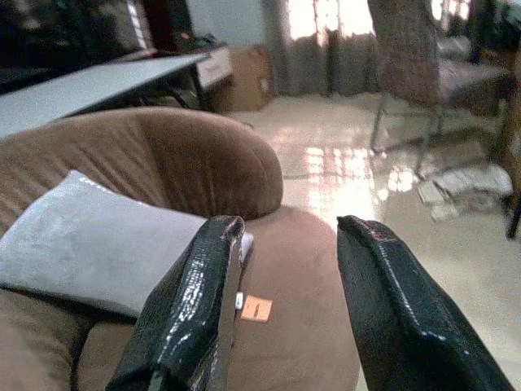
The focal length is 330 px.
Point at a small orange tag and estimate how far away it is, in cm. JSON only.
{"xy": [256, 308], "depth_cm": 58.6}
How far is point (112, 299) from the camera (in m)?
0.544
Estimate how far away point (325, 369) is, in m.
0.502
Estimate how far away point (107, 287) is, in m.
0.543
